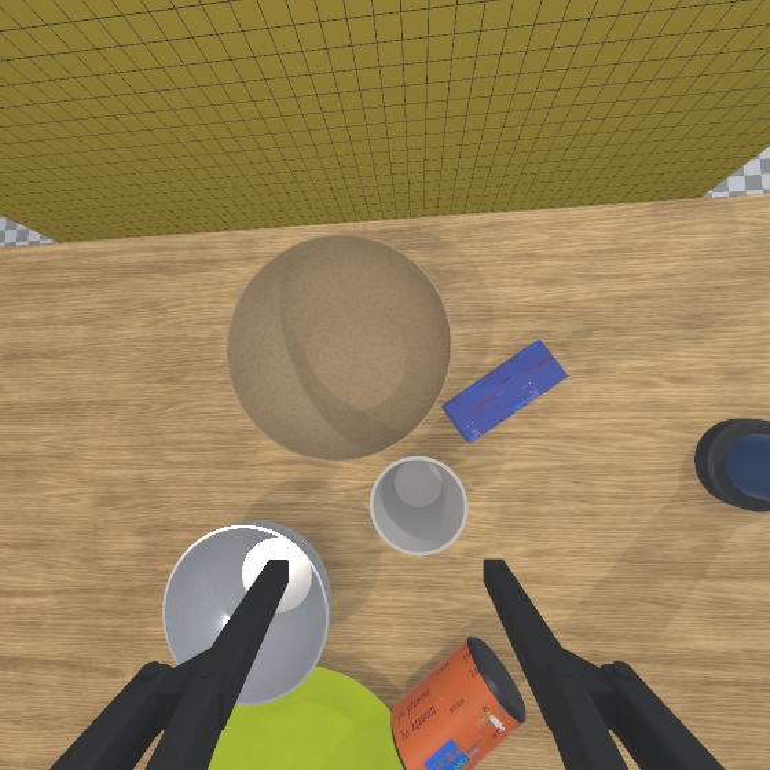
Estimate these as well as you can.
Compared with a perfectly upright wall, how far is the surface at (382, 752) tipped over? 72°.
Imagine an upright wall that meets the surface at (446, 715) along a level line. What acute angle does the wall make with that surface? 53°.
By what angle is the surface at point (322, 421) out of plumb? 42°.
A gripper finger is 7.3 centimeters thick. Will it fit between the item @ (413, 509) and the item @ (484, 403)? Nope.
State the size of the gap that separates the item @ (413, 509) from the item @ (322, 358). 1.2 centimeters.
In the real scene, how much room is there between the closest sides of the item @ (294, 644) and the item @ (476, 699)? 9.7 centimeters.
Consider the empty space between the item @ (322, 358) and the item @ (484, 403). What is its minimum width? 1.6 centimeters.
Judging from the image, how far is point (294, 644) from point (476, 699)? 18.0 centimeters.
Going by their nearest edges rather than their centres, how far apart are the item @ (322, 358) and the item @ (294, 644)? 7.7 centimeters.
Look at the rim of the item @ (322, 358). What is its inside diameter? 19.9 centimeters.
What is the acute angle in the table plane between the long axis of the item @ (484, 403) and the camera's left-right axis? 35°.
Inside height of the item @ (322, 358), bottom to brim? 8.9 centimeters.
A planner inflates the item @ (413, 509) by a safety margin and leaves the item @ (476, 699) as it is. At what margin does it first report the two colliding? 11.8 centimeters.
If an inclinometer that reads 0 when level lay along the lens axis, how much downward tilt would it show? 84°.
